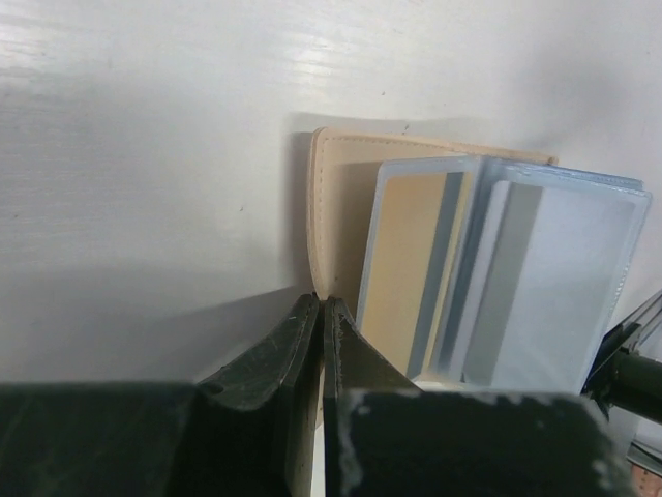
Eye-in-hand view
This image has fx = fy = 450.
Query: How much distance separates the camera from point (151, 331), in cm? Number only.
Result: 12
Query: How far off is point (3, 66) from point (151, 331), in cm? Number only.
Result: 7
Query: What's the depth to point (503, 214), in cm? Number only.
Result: 17
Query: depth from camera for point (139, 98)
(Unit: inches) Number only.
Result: 4
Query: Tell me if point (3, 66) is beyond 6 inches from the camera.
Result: No
